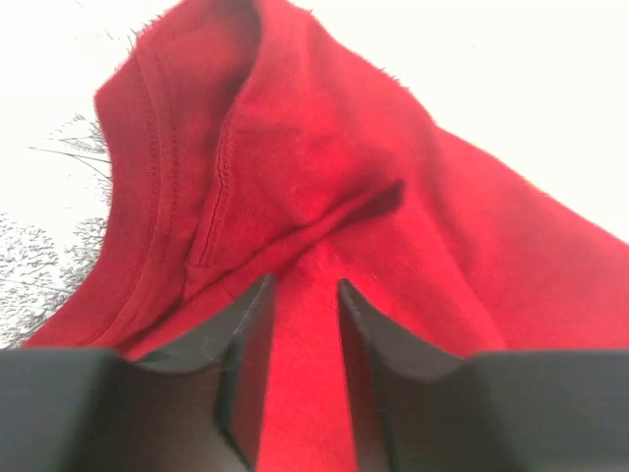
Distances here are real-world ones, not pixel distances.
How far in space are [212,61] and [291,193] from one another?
0.06 metres

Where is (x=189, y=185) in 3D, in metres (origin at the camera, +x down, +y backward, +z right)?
(-0.021, -0.152, -0.046)

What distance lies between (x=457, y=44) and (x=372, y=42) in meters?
0.04

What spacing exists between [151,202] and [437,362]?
0.12 m

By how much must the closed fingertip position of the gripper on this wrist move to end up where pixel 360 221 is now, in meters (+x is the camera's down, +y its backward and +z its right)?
(-0.026, -0.017, 0.024)

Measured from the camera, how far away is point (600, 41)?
167mm

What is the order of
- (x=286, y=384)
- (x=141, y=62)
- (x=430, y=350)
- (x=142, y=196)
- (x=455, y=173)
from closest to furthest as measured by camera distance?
(x=430, y=350)
(x=141, y=62)
(x=142, y=196)
(x=455, y=173)
(x=286, y=384)

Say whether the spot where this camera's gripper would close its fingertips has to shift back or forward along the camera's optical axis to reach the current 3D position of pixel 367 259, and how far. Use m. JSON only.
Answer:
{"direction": "forward", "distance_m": 0.022}

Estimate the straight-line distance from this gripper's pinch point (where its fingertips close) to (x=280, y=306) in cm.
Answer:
3.4

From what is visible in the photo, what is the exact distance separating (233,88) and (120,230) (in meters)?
0.07

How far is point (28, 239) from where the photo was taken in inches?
6.00

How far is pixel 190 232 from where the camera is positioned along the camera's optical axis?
160mm

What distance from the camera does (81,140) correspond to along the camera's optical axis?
141 mm

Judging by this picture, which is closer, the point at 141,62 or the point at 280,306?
the point at 141,62

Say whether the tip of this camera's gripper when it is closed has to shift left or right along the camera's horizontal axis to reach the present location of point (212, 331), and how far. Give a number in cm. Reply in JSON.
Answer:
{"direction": "left", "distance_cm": 2.1}

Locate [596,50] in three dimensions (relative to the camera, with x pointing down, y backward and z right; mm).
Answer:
(-83, -168, 128)

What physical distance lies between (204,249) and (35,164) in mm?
69

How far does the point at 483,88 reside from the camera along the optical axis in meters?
0.17

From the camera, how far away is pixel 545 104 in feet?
0.57

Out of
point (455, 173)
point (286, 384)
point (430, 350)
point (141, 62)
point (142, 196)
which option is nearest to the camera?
point (430, 350)

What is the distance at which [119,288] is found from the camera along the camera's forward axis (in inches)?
6.30

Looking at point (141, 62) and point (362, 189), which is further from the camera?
point (362, 189)

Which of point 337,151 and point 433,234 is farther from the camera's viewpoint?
point 433,234

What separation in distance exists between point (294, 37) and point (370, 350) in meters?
0.10

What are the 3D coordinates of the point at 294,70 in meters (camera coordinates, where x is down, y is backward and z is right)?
(-0.056, -0.128, -0.004)

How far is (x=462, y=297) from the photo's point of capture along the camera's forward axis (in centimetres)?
18.9

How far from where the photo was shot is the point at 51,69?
0.427ft
